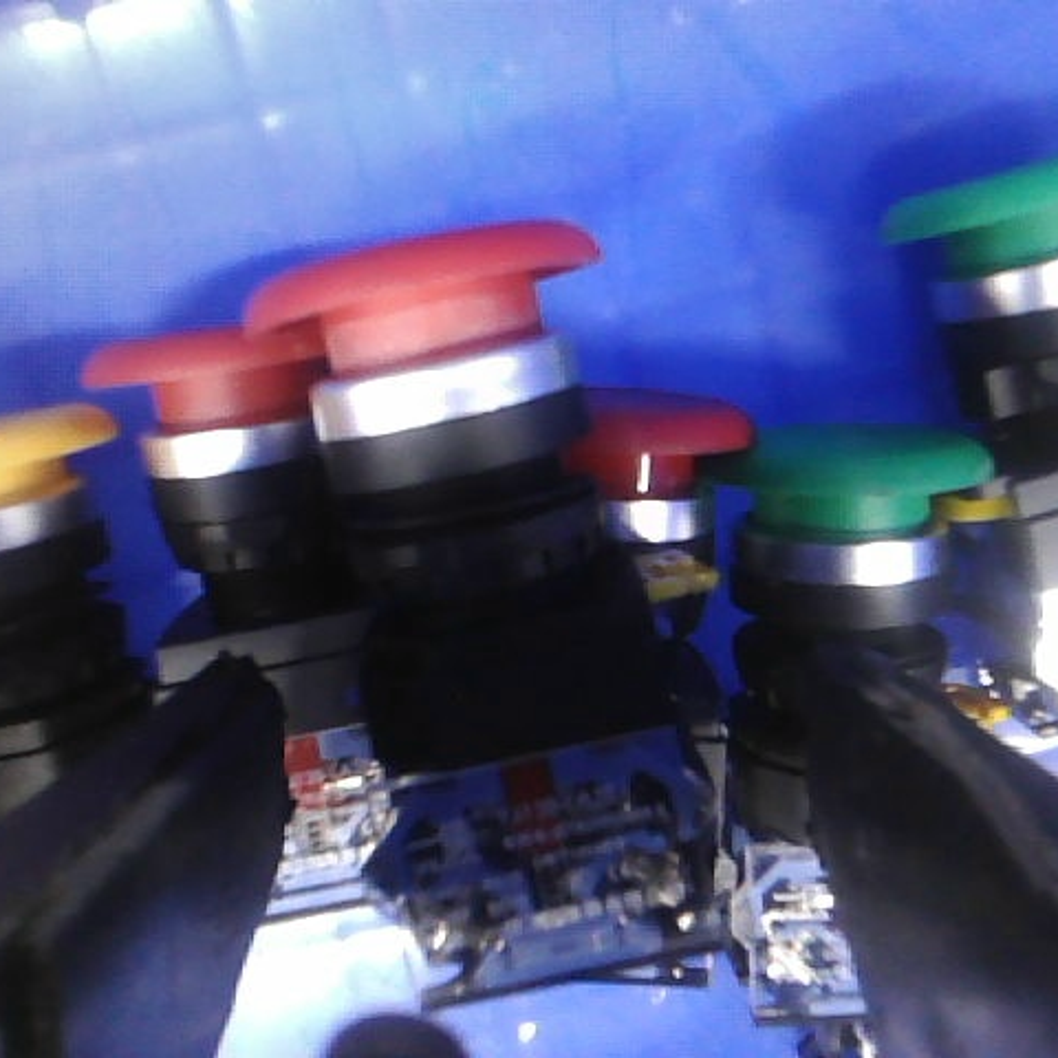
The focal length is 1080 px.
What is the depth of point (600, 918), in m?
0.11
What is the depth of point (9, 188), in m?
0.15
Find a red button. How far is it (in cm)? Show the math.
Pixel: (455, 292)
Opposite edges: (247, 332), (569, 271)
Size in the image = sqrt((569 - 247)^2 + (332 - 271)^2) = 328 px
True size ≈ 3.5 cm
Depth = focal length * true size / size in the image = 1080 * 3.5 / 328 = 11.5 cm
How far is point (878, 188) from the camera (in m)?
0.16
